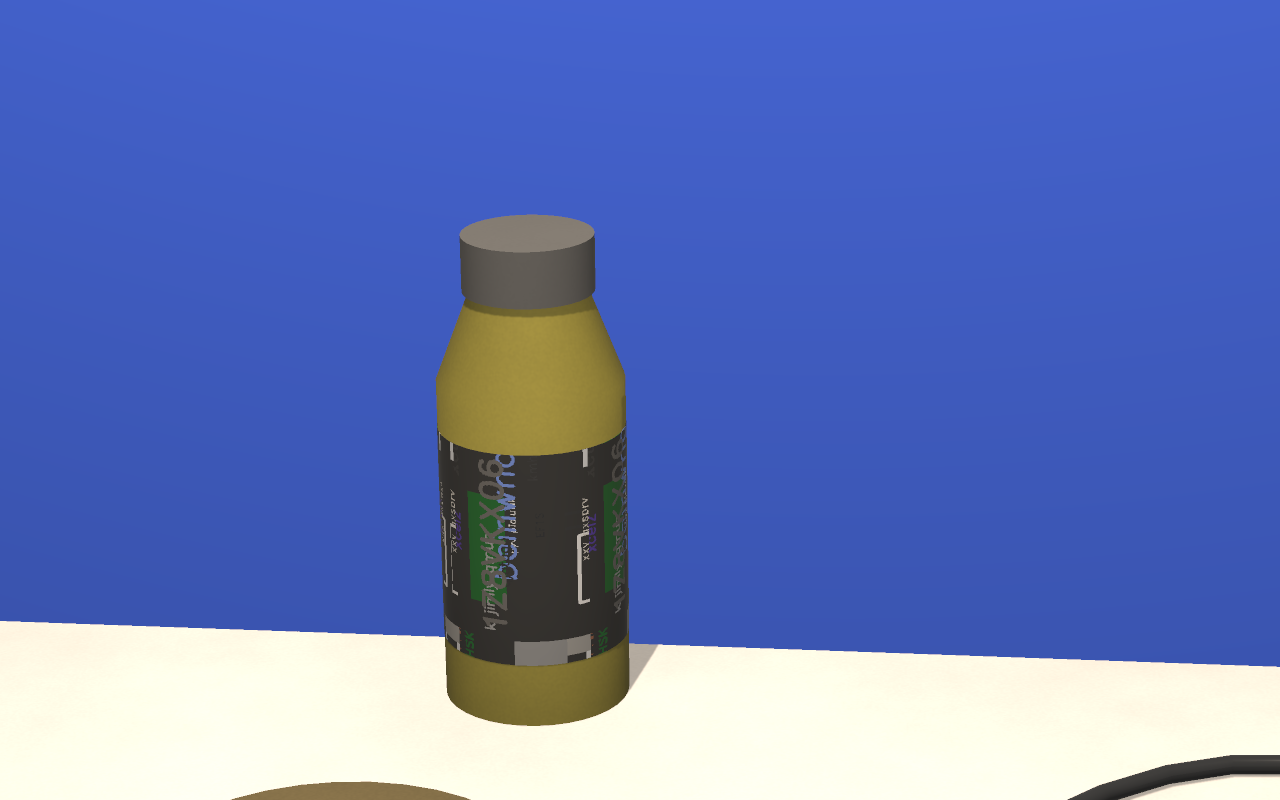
Along the viewing direction, how far away is the bottle seen at (x=533, y=481)?
[A] 0.658 meters
[B] 1.361 meters
[C] 0.154 meters
[D] 0.318 meters
-> A
how far apart the bottle seen at (x=533, y=481) and the point at (x=93, y=184)
[A] 0.183 meters
[B] 0.363 meters
[C] 0.047 meters
[D] 0.092 meters
-> B
Tell me if the point at (x=1039, y=199) is farther away than the point at (x=568, y=259).
[A] No
[B] Yes
-> B
